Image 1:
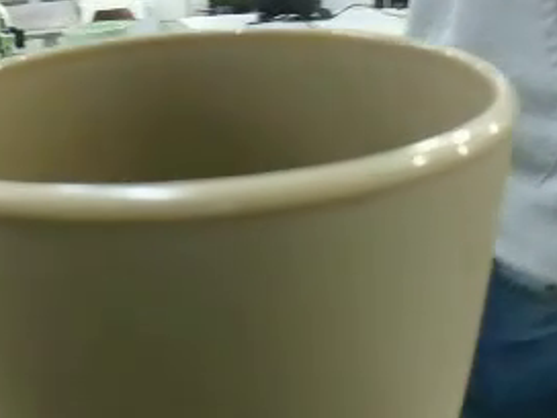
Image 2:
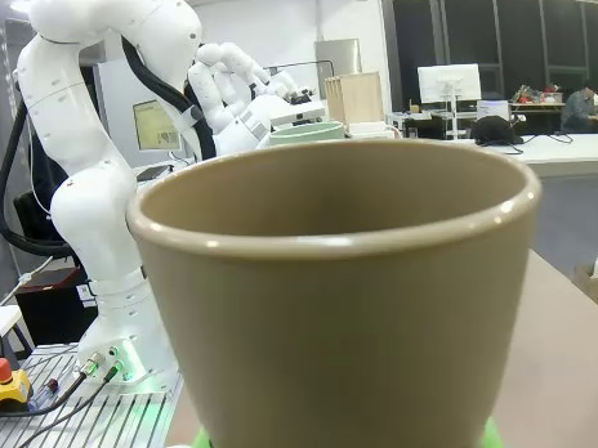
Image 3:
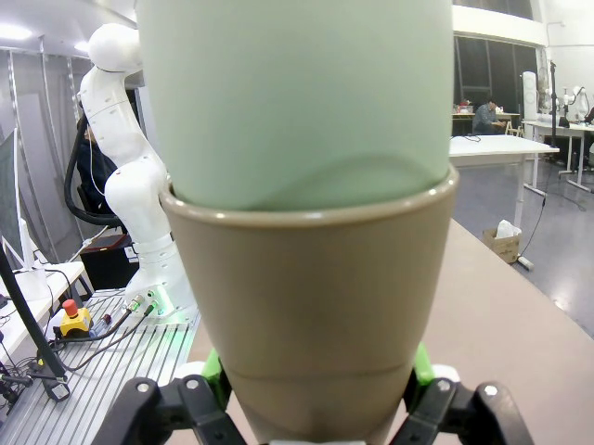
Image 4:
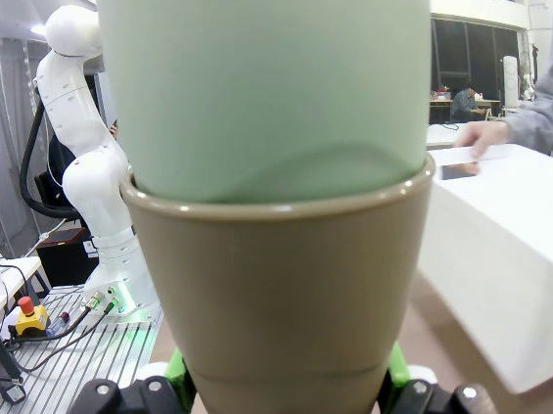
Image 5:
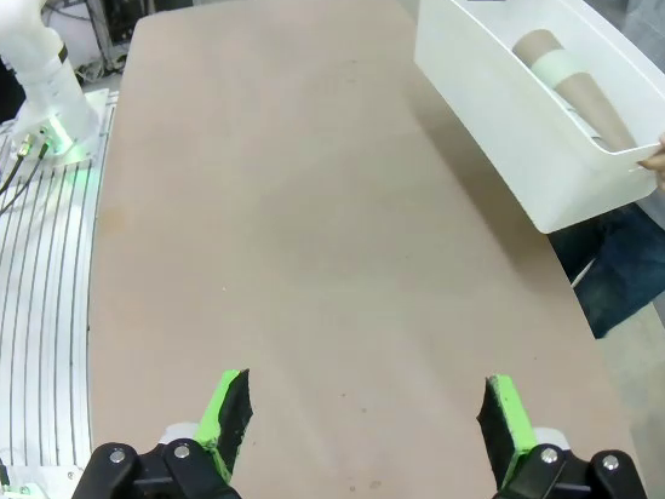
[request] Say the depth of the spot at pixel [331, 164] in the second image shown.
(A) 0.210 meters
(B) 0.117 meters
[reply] B
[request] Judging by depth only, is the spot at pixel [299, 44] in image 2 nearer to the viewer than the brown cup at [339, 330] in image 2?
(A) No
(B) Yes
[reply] A
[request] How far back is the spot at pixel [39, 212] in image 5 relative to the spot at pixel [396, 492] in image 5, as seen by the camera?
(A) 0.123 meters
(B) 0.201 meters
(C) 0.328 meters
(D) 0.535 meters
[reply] C
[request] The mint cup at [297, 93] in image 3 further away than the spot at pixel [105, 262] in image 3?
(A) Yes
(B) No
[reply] B
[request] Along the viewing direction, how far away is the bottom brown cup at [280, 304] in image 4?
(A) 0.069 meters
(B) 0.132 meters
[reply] A
